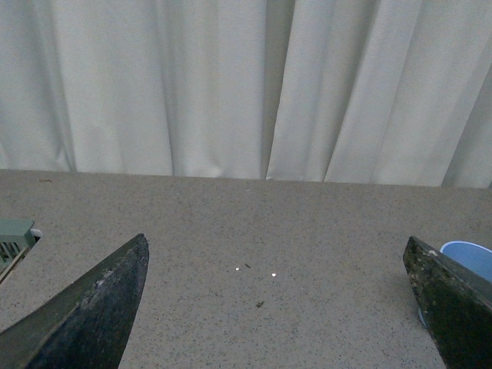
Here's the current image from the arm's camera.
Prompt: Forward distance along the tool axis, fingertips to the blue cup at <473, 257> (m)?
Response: That'd be 0.200 m.

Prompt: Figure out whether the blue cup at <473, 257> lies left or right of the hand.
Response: Right, as far as I can tell.

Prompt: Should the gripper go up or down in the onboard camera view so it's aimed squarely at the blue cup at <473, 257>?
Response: Camera frame says down.

